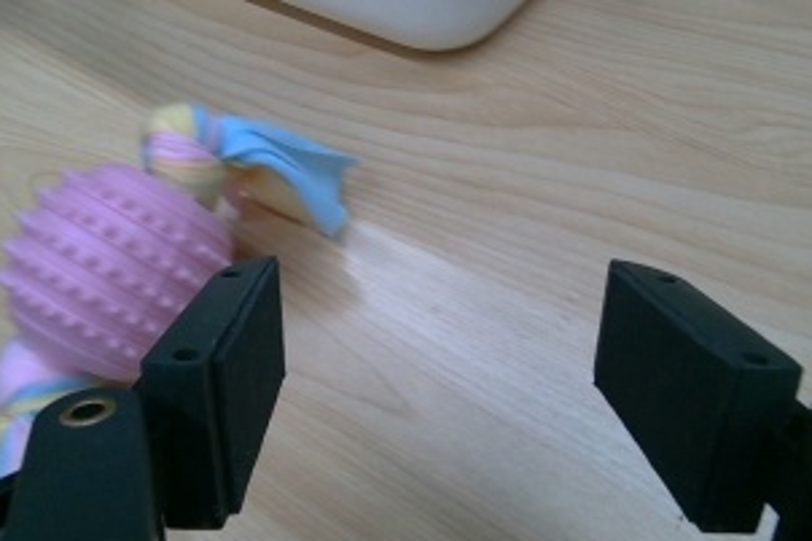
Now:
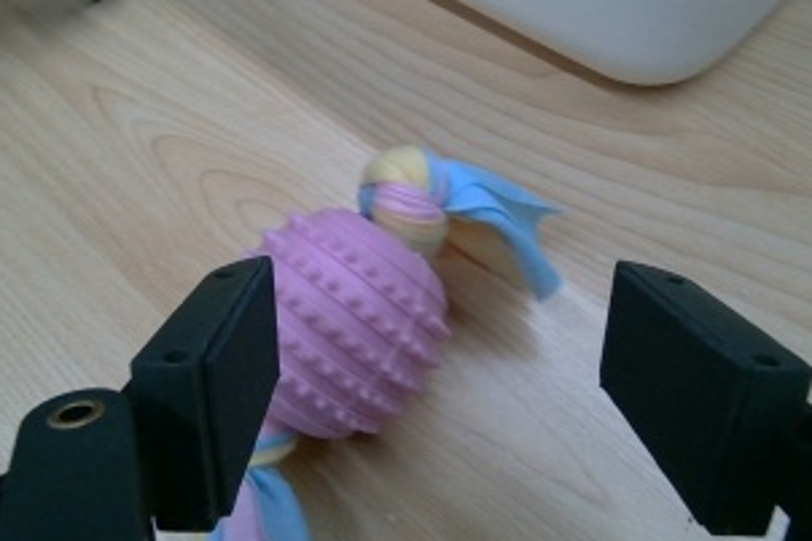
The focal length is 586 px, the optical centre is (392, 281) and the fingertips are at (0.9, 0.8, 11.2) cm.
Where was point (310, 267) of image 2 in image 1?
[83, 216]
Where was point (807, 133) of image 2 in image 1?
[587, 74]
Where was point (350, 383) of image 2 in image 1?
[134, 319]
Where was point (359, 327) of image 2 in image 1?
[136, 266]
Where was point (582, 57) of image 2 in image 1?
[379, 30]
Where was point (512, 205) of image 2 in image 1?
[296, 153]
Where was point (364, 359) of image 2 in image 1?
[144, 295]
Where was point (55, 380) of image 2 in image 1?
out of view
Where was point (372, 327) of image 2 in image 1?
[149, 264]
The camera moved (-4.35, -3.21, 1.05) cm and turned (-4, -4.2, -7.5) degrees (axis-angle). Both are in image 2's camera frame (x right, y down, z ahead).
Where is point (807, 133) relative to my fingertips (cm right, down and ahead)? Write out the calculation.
In image 1: (587, 74)
Lens distortion: small
With the camera's turn undone = (587, 74) rotated by (4, 4.2, 7.5) degrees = (672, 52)
Parallax in x = 672 − 807 = -135 px
Pixels from centre = 672 − 392 = 280 px
Depth = (focal length × move right − pixels from centre × move ahead) / parallax = (586 × (-4.35) − 280 × 1.05) / (-135) = (-2549.1 − 294) / (-135) = -2843.1 / (-135) = 21.1 cm
Right of the camera ≈ 15.2 cm
Down from the camera ≈ -5.4 cm
Offset = (right, down, depth) − fingertips = (15.2, -5.4, 21.1) − (0.9, 0.8, 11.2) = (14.3, -6.2, 9.9) cm
Is that point where the fingertips would close? no
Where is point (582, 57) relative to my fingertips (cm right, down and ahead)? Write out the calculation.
In image 1: (379, 30)
Lens distortion: small
With the camera's turn undone = (379, 30) rotated by (4, 4.2, 7.5) degrees = (459, -17)
Parallax in x = 459 − 582 = -123 px
Pixels from centre = 459 − 392 = 67 px
Depth = (focal length × move right − pixels from centre × move ahead) / parallax = (586 × (-4.35) − 67 × 1.05) / (-123) = (-2549.1 − 70.35) / (-123) = -2619.45 / (-123) = 21.3 cm
Right of the camera = (x − centre x) × depth / focal length = (582 − 392) × 21.3 / 586 = 6.9 cm
Down from the camera = (y − centre y) × depth / focal length = (57 − 281) × 21.3 / 586 = -8.1 cm
Offset = (right, down, depth) − fingertips = (6.9, -8.1, 21.3) − (0.9, 0.8, 11.2) = (6.0, -8.9, 10.1) cm
Is that point where the fingertips would close? no
